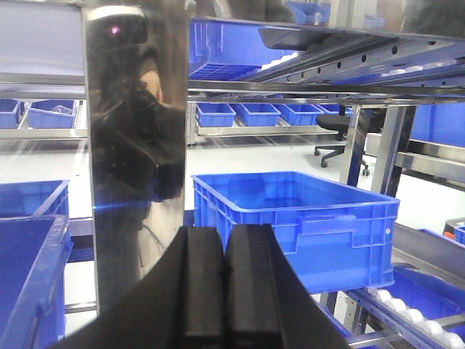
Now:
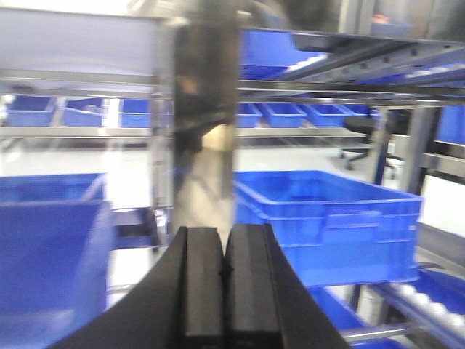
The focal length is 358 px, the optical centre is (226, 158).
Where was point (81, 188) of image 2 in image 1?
[43, 197]
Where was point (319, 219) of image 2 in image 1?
[294, 226]
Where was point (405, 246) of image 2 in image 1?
[381, 251]
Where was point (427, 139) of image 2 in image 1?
[400, 138]
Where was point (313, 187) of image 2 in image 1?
[288, 188]
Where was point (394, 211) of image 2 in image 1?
[370, 214]
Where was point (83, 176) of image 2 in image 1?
[44, 184]
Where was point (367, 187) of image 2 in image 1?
[343, 189]
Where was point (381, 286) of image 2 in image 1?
[357, 292]
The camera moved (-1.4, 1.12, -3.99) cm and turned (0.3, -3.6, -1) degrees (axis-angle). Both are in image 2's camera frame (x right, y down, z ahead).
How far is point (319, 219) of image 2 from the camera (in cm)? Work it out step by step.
Match in image 1: (294, 226)
Lens distortion: small
With the camera's turn undone = (294, 226) rotated by (-0.3, 3.6, 1) degrees = (316, 230)
Disparity in y = 230 - 219 = 11 px
Pixels from centre = 230 - 158 = 72 px
Depth = (focal length × move down - pixels from centre × move ahead) / disparity = (358 × 1.12 - 72 × (-3.99)) / 11 = (400.96 - (-287.28)) / 11 = 688.24 / 11 = 62.6 cm
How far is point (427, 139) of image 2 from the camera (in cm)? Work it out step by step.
Match in image 1: (400, 138)
Lens distortion: small
With the camera's turn undone = (400, 138) rotated by (-0.3, 3.6, 1) degrees = (429, 143)
Disparity in y = 143 - 139 = 4 px, too small to triangulate
Depth by eye ≈ 100.0 cm
